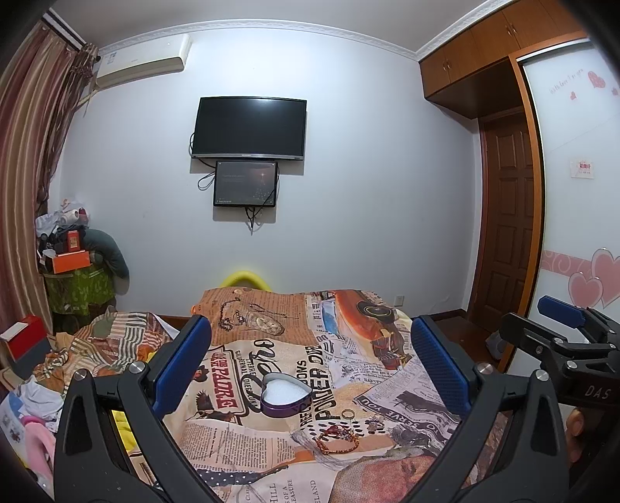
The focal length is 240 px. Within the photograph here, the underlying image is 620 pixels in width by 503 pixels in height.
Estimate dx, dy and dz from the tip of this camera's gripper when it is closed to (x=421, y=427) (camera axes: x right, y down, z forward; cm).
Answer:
(17.8, 25.1, 14.0)

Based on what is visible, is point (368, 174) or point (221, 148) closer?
point (221, 148)

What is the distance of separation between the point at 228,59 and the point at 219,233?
134.1 centimetres

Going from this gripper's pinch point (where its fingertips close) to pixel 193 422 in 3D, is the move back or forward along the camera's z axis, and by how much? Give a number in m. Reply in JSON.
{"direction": "forward", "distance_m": 0.151}

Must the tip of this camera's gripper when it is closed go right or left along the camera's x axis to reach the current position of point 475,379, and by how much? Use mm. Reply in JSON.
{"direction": "right", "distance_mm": 58}

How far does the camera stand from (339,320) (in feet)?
2.88

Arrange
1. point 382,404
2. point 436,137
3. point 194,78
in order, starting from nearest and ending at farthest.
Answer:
point 382,404 → point 194,78 → point 436,137

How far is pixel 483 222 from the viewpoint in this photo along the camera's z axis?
1.84 meters

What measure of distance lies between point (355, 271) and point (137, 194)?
5.567 ft

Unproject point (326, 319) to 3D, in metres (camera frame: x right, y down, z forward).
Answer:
(0.059, 0.270, 0.889)

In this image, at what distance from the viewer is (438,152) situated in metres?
1.76

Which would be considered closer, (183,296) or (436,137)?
(183,296)

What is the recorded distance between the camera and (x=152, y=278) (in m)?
1.42

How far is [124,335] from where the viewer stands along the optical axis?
2.488 feet

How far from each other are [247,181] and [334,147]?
65.7 cm

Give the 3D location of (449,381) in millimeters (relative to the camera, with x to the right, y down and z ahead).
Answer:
(54, 51, 70)

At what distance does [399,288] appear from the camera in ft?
6.12

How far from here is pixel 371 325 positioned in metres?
0.82

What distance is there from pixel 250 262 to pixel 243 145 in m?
0.78

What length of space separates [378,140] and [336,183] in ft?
1.62

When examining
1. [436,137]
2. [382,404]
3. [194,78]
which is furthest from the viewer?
[436,137]

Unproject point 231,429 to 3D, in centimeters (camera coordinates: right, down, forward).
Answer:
(-12.3, 28.1, 27.8)

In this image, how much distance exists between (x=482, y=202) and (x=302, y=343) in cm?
218.0

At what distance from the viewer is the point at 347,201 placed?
5.409ft

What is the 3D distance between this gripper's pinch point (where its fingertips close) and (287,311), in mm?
796

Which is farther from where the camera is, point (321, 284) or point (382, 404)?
point (321, 284)

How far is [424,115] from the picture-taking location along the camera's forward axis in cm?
168.4
